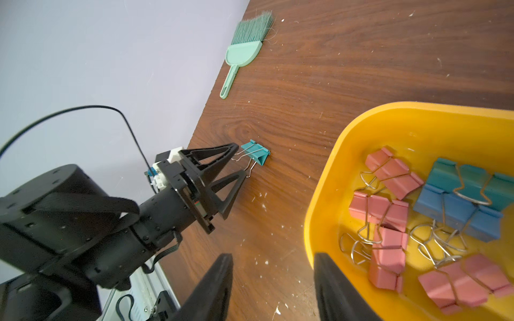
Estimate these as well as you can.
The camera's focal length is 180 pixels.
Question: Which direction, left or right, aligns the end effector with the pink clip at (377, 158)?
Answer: Hmm, right.

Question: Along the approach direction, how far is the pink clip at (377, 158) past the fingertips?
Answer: 0.123 m from the fingertips.

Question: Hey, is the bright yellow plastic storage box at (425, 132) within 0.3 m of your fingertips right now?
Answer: yes

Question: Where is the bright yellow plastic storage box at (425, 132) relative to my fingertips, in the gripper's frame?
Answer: Go 0.155 m to the right, 0.034 m up and 0.107 m forward.

